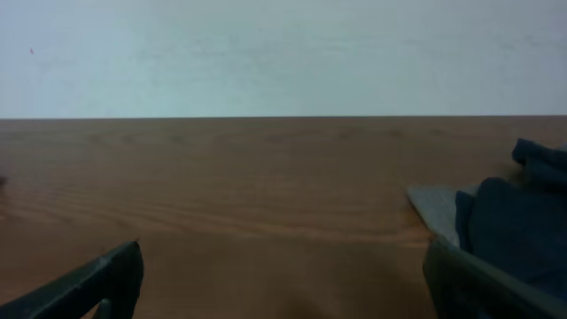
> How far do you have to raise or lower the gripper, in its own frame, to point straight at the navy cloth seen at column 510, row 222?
4.2 in down.
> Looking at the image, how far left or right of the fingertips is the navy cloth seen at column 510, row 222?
9.1 in to the right.
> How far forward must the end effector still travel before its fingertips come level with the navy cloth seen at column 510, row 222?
About 6.4 in.
